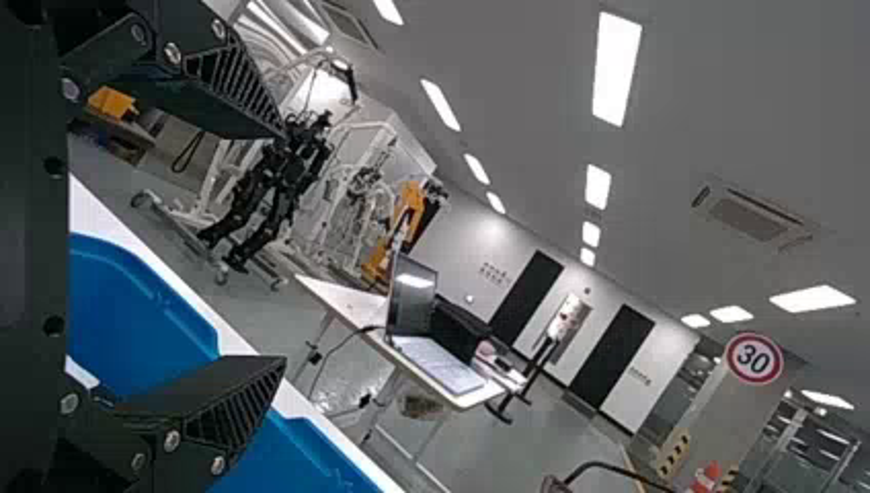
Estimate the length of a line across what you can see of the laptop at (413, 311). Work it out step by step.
Real span ≈ 36.3 cm
Edges: (393, 265), (451, 394)
Span in the image = sqrt((451 - 393)^2 + (394 - 265)^2) = 141 px
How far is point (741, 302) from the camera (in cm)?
578.7
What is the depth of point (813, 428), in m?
7.374
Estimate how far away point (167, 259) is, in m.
2.757
